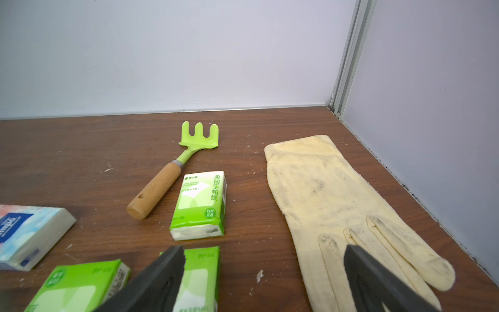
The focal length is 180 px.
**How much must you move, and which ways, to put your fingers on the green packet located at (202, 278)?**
Left: 4.7 centimeters, then down: 5.9 centimeters, then forward: 2.4 centimeters.

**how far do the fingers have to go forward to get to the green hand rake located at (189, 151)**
21.8 centimeters.

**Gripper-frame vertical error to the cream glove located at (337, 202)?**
Down: 5.7 centimeters.

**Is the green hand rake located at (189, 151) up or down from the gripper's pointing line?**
Down.

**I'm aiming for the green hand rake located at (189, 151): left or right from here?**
Left.

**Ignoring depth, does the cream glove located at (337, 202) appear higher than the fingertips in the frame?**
Yes.

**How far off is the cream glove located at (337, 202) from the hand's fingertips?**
15.8 centimeters.

